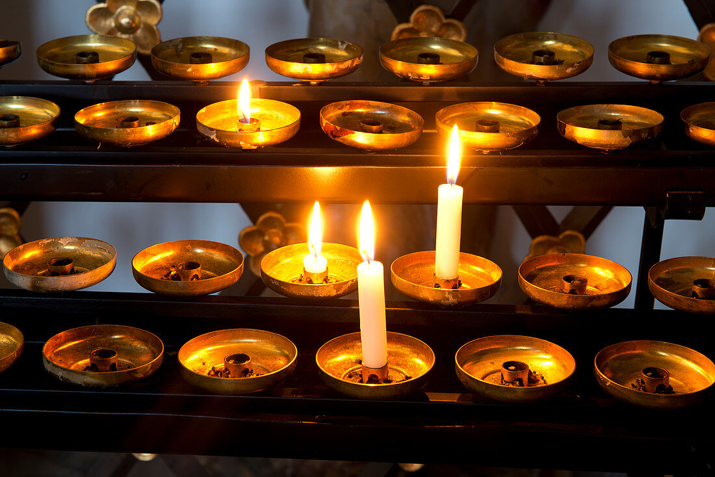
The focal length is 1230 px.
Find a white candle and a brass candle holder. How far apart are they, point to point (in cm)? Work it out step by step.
White candle: at (370, 296), depth: about 90.4 cm
Brass candle holder: at (102, 355), depth: about 98.9 cm
Offset in the image plane: about 22.0 cm
Depth offset = 98.9 - 90.4 = 8.5 cm
Distance = sqrt(offset in the image plane^2 + depth offset^2) = sqrt(22.0^2 + 8.5^2) = 23.6 cm
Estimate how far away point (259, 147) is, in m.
1.060
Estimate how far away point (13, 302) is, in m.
1.045
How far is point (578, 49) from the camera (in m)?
1.198
